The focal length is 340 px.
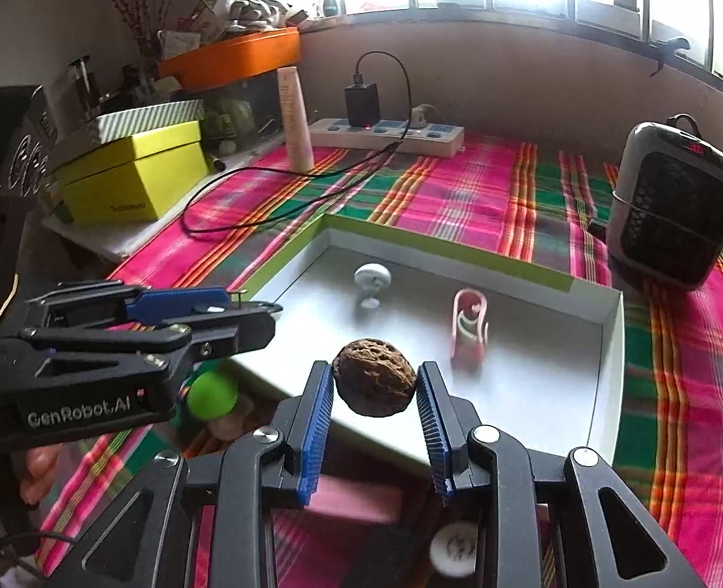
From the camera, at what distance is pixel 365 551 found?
0.12 m

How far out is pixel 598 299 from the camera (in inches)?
7.24

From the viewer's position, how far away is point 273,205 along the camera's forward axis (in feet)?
1.22

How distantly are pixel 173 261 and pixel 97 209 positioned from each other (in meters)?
0.27

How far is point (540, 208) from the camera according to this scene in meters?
0.31

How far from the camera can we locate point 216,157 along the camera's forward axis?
0.54 meters

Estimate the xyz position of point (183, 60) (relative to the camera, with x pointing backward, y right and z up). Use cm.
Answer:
(-43.3, -32.9, 42.0)

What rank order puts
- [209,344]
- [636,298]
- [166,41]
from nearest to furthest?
[209,344] < [636,298] < [166,41]

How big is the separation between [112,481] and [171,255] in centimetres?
24.9

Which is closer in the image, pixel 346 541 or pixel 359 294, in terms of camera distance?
pixel 346 541

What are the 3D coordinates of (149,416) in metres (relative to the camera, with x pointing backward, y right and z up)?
(-0.078, -0.061, -0.035)

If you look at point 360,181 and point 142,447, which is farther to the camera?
point 360,181

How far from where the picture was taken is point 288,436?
8.1 centimetres

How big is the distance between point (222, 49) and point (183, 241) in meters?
0.34

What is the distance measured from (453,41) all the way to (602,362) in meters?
0.54

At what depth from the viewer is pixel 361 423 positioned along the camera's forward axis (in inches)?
7.04

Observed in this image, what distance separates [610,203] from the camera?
31.2cm

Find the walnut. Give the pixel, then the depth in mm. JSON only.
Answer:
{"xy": [375, 378], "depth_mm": 111}
